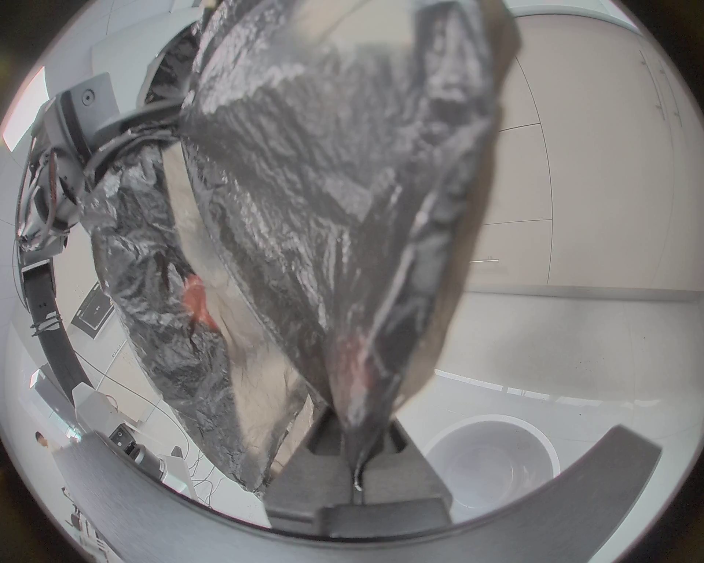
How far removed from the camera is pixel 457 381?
1.607ft

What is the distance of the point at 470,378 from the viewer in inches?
18.64

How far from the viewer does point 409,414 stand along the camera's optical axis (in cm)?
49.1

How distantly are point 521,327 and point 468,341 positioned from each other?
0.185m

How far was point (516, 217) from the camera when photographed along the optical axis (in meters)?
0.367

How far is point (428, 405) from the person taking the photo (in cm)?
48.3

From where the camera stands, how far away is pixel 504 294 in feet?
1.970

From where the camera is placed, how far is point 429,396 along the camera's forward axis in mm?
503

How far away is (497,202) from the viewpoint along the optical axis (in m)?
0.374

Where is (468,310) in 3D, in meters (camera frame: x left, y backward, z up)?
(-0.447, -0.653, -0.110)

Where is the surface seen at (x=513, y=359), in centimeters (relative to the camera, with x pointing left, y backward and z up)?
(-48.0, -43.2, -23.0)

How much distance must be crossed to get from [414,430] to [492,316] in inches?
18.20

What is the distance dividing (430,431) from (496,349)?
1.047 feet

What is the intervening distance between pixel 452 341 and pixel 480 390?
20.0 cm

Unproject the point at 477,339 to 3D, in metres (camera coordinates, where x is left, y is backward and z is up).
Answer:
(-0.424, -0.551, -0.193)

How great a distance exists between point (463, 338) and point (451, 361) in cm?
9.6

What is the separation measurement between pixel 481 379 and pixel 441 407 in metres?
0.144

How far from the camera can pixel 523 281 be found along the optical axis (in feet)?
1.520
